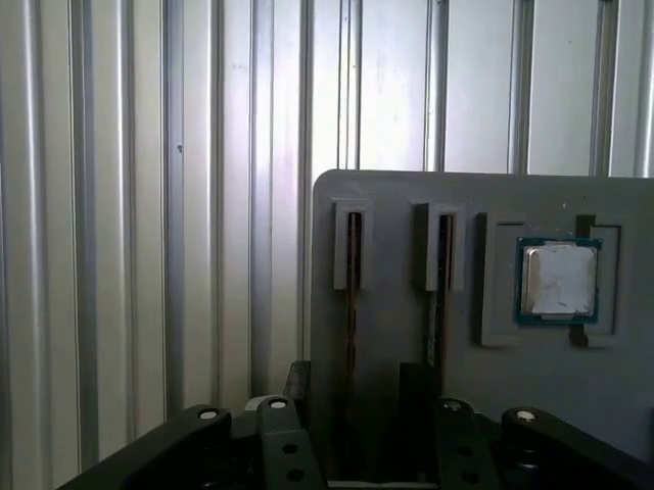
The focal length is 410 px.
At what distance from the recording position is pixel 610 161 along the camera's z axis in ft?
0.61

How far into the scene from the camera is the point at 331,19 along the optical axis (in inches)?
7.05

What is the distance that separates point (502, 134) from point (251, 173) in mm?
116

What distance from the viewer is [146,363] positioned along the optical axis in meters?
0.19

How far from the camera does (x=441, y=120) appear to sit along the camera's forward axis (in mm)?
183

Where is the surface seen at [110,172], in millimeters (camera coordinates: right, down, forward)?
(-98, -35, 181)

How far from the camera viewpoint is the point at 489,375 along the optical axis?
0.18m

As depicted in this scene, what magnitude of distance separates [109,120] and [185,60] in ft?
0.14

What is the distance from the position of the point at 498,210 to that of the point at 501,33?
0.08 meters

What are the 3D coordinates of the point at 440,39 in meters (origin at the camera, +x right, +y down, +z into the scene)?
(0.051, -0.095, 0.181)

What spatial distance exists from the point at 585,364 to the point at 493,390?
4.4 centimetres

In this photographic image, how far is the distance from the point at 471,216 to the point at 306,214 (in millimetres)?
73

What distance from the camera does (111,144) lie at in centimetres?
18.0

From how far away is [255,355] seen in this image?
188mm

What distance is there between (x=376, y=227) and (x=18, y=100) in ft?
0.55

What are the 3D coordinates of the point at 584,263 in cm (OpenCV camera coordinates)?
(10.9, 0.6, 16.9)

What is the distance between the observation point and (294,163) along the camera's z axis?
18.3 cm

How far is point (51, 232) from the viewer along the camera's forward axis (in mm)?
182
